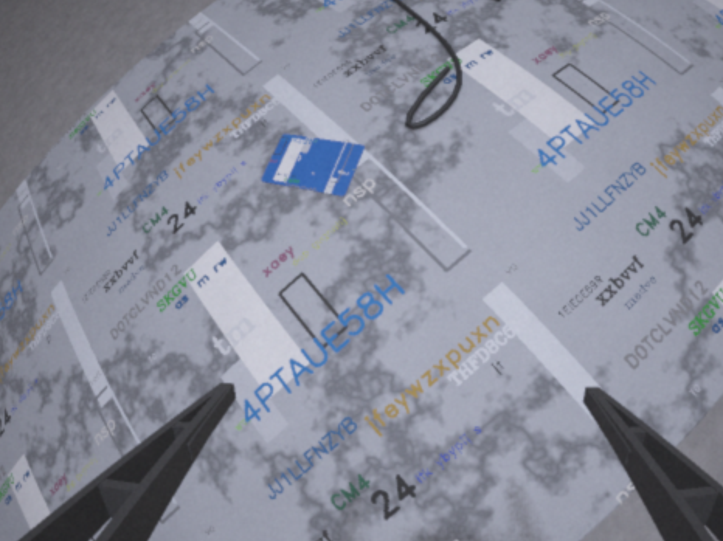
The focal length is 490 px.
The sideways and vertical offset from the gripper's axis to the card at (314, 165) is 8.6 centimetres to the left and 5.8 centimetres up.
Laterally, the spot at pixel (377, 251) lies away from the gripper tips by 2.7 centimetres to the left.
Measured sideways from the fingers, the position of the spot at pixel (477, 479) is 4.9 centimetres to the right.
The forward offset of the card at (314, 165) from the gripper's fingertips along the tool axis is 33.0 centimetres.
In my own camera frame, to point at the spot at pixel (477, 479) I have to go down.
The distance from the camera to the spot at pixel (477, 479) is 33.9 centimetres.
